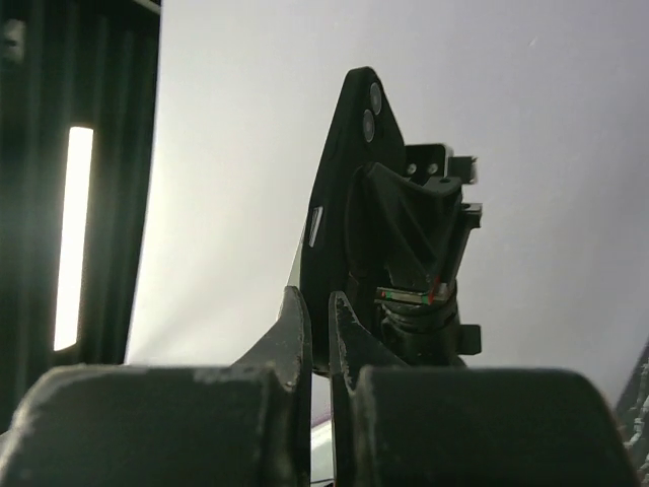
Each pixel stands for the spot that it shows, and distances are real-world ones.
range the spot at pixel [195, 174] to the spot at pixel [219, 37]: 9.9 in
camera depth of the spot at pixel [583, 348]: 24.6 in
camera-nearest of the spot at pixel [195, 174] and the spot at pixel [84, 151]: the spot at pixel [195, 174]
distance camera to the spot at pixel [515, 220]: 24.4 in
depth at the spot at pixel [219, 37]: 27.6 in
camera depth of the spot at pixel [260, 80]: 27.4 in
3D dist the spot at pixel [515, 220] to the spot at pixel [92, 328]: 108.1 in
